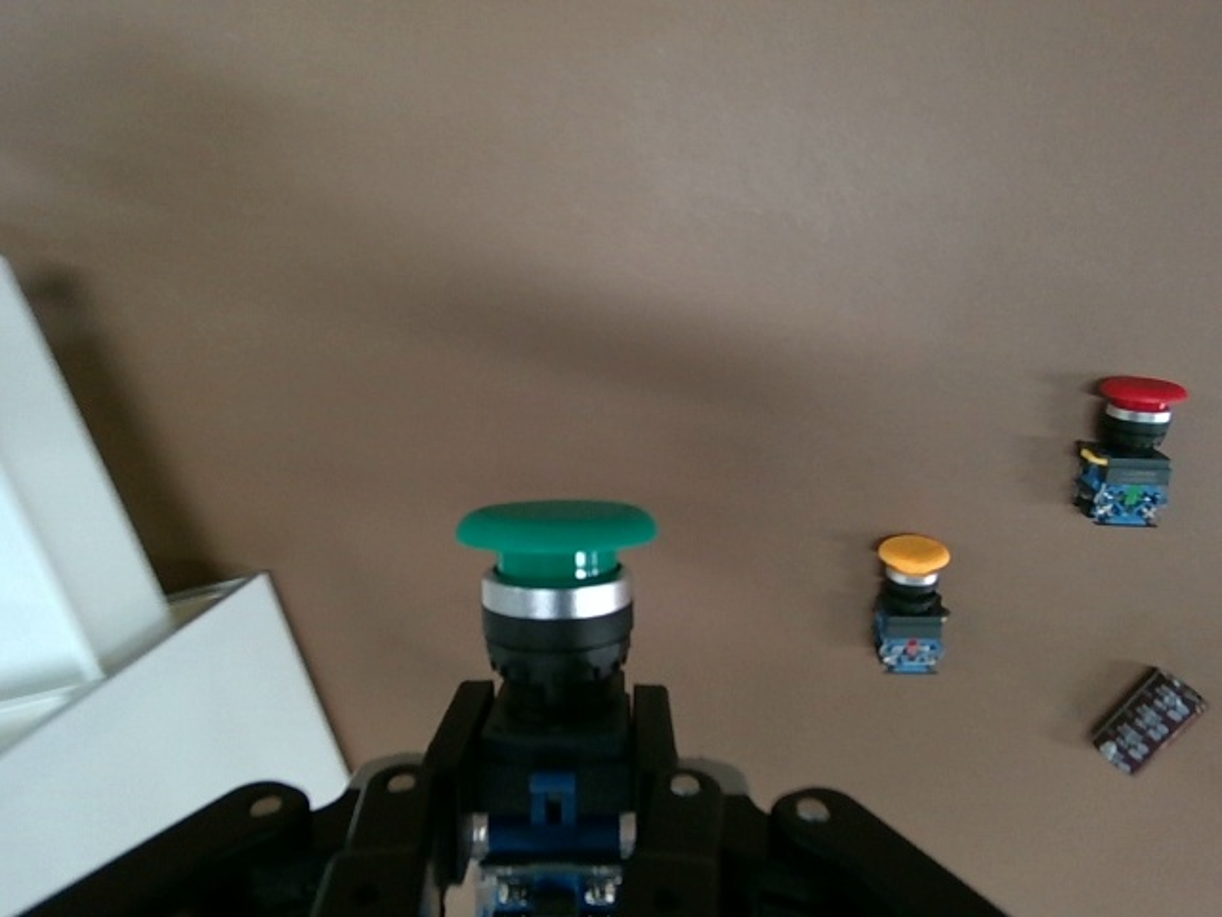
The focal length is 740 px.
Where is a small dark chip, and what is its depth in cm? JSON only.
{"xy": [1146, 719], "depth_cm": 44.0}
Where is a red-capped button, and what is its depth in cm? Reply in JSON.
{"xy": [1131, 449], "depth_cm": 39.7}
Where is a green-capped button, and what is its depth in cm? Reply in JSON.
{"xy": [556, 541], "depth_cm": 15.9}
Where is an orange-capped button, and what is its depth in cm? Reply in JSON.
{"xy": [915, 602], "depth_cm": 43.4}
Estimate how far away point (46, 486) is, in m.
0.391
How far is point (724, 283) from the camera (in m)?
0.422
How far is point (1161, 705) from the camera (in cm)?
43.7
